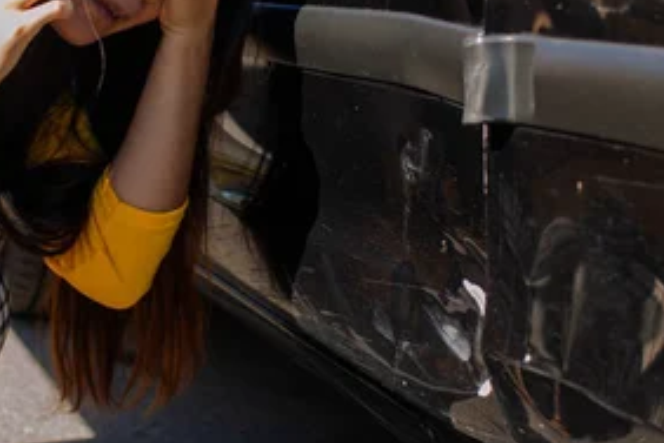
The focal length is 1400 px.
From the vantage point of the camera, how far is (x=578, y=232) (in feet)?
3.42

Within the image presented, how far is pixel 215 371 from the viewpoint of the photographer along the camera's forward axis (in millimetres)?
2606

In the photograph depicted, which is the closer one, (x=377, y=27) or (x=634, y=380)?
(x=634, y=380)

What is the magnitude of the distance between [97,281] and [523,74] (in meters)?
0.77

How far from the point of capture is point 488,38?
1.10 meters

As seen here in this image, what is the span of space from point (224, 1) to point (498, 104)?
51cm

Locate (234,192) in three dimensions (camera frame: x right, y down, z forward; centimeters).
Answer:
(-11, -3, 161)

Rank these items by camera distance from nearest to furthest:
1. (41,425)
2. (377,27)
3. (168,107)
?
1. (377,27)
2. (168,107)
3. (41,425)

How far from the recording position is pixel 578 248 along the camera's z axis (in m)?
1.05

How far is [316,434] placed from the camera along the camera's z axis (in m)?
2.32

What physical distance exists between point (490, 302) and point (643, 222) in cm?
20

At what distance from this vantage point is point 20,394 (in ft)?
8.14

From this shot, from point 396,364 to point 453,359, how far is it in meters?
0.10

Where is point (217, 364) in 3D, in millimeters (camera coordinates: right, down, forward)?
(-216, 269, 2640)

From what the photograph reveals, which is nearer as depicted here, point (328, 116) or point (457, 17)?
point (457, 17)

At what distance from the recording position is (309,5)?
4.60ft

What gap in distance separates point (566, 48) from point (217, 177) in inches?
27.2

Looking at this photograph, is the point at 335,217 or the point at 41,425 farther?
the point at 41,425

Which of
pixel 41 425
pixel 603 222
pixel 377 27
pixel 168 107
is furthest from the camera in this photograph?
pixel 41 425

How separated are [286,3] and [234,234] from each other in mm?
305

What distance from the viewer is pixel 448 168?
3.92 feet

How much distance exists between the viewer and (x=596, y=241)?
40.5 inches

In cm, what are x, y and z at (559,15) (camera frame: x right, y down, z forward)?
(17, -15, 104)
